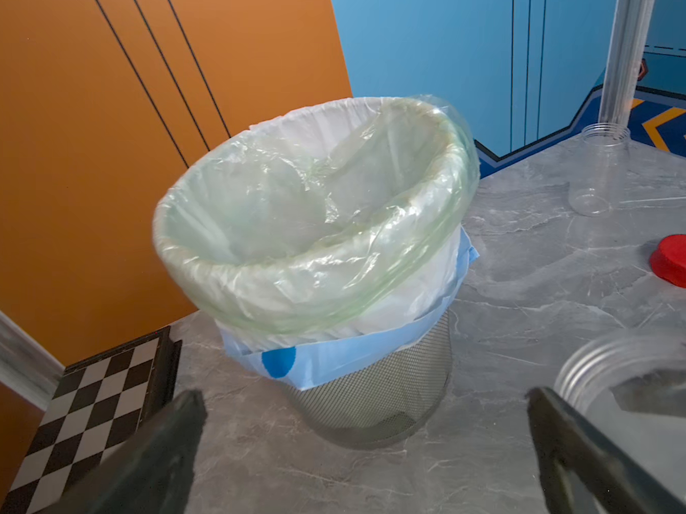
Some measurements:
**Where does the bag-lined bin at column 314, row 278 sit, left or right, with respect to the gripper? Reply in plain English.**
From what I can see, left.

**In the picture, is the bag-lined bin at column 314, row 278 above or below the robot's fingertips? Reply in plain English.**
In the picture, the bag-lined bin at column 314, row 278 is above the robot's fingertips.

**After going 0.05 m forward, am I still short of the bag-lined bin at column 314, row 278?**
yes

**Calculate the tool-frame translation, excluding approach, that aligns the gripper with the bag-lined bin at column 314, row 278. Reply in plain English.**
The gripper should go 0.030 m to the left and 0.028 m down.

